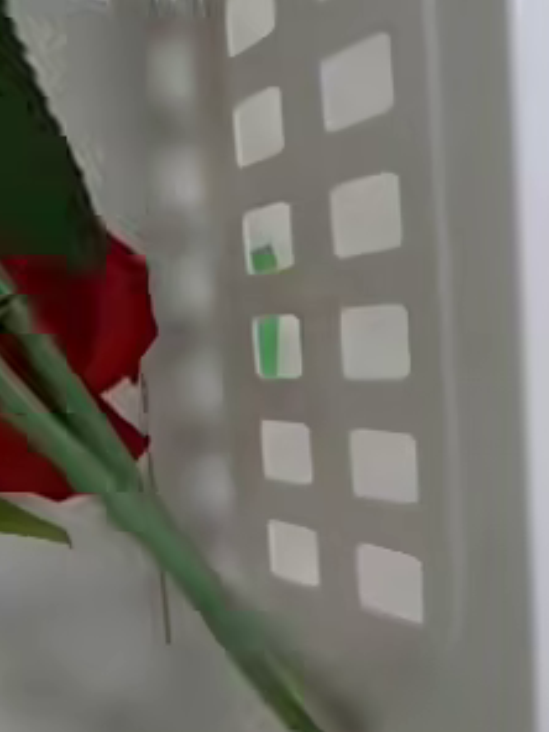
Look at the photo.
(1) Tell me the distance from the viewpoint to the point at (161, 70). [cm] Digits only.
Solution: 24.0
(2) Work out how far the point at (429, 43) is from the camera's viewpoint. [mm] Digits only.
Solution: 177
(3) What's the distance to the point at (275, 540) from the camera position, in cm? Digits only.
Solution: 23.7
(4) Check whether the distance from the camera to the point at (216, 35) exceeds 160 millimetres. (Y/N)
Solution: Y
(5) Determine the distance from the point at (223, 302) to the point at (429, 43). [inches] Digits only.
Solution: 3.4
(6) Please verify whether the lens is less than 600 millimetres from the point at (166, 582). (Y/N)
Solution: Y
